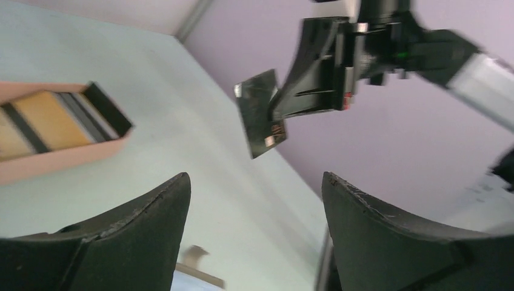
### 5 centimeters forward along the gripper axis — would that still leave it short of the dark card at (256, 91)? Format: JSON
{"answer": true}

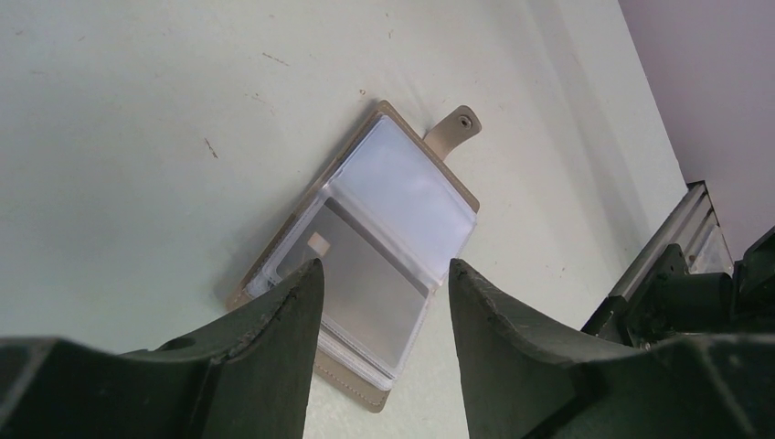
### 20 centimeters forward along the gripper axis — would that still leave it short of the card holder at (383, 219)? Format: JSON
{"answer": false}

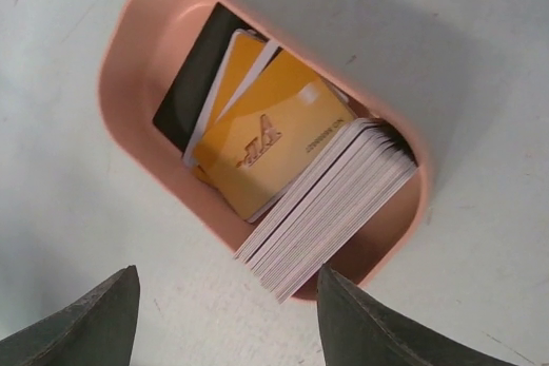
### 40 centimeters forward along the gripper axis — would that still leave it short of the card holder at (167, 10)? Format: JSON
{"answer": false}

